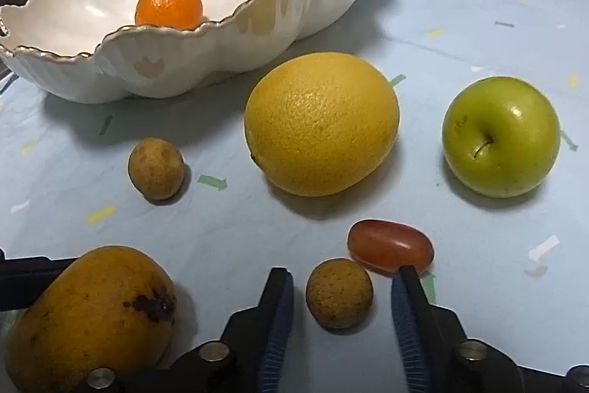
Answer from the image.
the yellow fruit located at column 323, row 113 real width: 5.5 centimetres.
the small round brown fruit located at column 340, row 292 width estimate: 2.1 centimetres.
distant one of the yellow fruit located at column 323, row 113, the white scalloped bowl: The white scalloped bowl.
